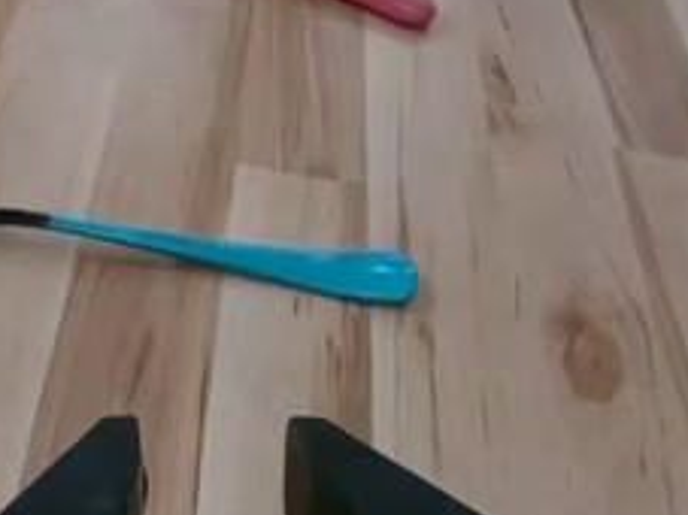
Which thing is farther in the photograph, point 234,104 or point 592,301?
point 234,104

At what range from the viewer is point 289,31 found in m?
0.381

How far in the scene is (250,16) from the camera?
0.383 meters

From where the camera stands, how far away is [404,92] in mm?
371

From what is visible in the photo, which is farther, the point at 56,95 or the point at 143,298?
the point at 56,95

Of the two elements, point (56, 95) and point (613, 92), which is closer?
point (56, 95)

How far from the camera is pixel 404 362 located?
0.283m

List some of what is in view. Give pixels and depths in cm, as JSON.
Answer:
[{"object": "teal fork", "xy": [128, 240], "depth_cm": 28.0}]

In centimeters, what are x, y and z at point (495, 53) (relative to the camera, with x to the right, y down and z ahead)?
(5.5, -7.9, 40.2)

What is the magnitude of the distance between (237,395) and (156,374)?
2.2cm

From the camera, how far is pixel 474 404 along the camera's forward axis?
0.279 meters

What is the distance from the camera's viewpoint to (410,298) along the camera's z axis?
11.79 inches

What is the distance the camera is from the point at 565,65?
1.332 feet

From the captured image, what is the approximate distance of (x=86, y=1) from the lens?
1.203 feet

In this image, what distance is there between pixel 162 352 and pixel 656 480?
13.4 centimetres

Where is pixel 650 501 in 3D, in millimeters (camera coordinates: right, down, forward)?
(77, 63, 272)

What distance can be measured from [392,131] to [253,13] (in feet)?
0.259

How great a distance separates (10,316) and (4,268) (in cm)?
1.8
